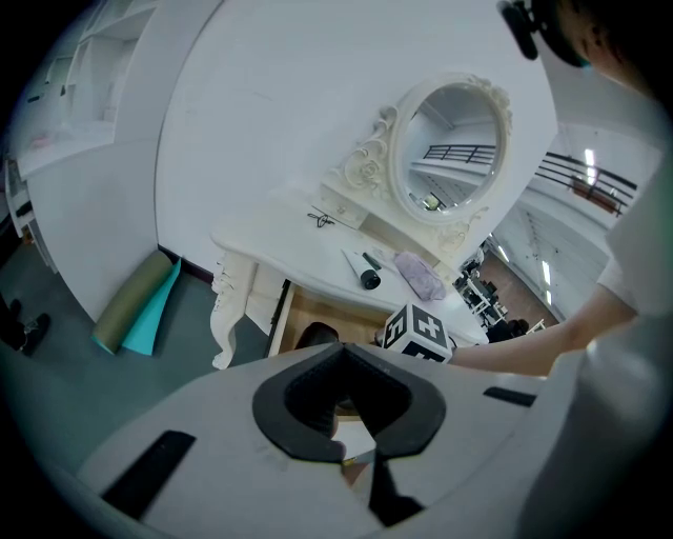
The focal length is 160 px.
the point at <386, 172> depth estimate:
50.3 centimeters
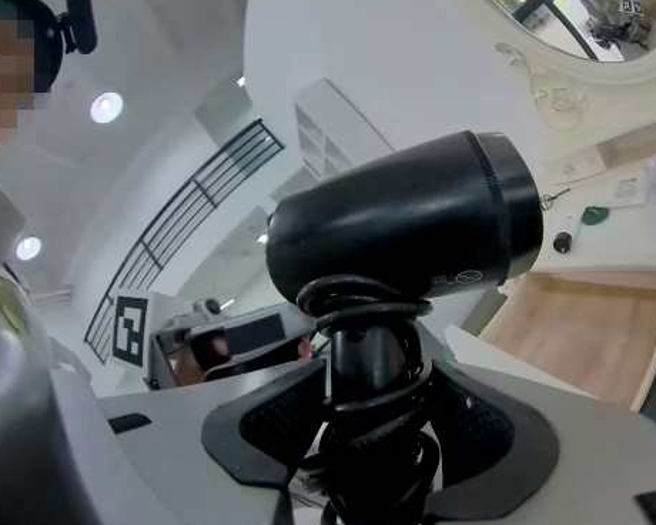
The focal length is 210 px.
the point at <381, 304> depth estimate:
9.2 centimeters
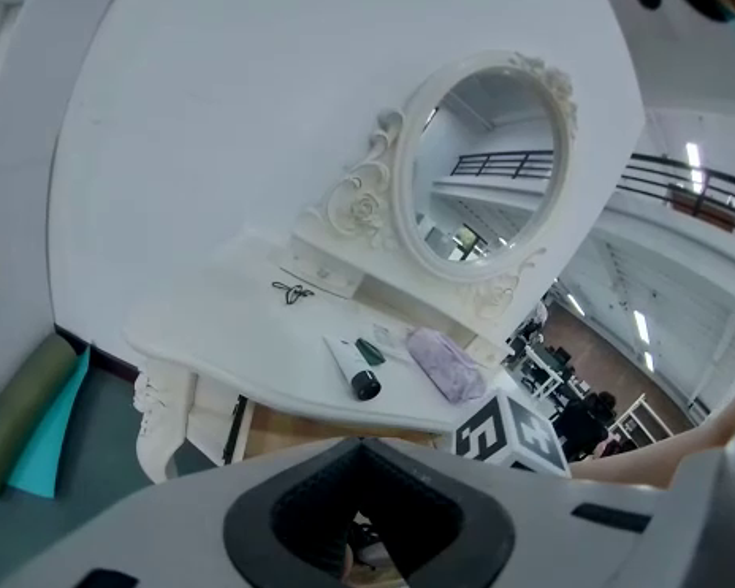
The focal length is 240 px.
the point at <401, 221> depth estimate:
58.4 centimeters
